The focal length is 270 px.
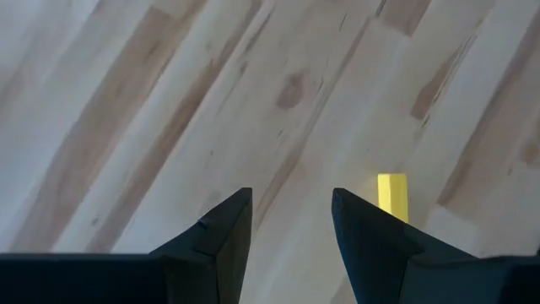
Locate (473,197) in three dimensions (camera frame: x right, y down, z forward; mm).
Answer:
(177, 37, 237)

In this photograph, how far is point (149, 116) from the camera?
24.1 cm

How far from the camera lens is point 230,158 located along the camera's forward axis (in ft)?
0.78

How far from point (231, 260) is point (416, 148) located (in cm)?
22.1

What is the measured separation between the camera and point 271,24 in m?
0.25

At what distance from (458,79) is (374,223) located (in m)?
0.23

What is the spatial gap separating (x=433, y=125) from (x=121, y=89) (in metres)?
0.28

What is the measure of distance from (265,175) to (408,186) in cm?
12.5

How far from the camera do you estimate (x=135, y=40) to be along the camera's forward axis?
246 millimetres

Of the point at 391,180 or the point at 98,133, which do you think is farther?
the point at 98,133

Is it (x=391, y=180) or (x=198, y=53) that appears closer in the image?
(x=391, y=180)

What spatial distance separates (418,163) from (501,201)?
79mm

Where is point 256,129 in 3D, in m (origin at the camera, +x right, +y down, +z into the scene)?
(-0.013, -0.022, 0.241)

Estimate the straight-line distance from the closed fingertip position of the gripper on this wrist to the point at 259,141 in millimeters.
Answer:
136

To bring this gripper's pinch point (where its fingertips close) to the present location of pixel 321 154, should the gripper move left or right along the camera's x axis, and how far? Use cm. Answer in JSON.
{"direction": "right", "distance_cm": 3.3}

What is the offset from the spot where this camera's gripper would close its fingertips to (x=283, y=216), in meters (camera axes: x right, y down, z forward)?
(0.000, 0.034, 0.126)

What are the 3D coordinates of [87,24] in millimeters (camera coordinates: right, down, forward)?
(-168, -118, 246)

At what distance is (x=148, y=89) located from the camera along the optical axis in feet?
0.80

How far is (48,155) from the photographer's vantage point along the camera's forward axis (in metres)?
0.24

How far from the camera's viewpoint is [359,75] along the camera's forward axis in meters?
0.24

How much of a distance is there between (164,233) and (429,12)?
310 millimetres

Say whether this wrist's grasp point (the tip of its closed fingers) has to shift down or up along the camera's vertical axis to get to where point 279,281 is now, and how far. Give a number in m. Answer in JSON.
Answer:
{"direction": "down", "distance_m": 0.089}

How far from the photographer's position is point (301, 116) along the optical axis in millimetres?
242

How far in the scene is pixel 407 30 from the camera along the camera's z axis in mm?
247
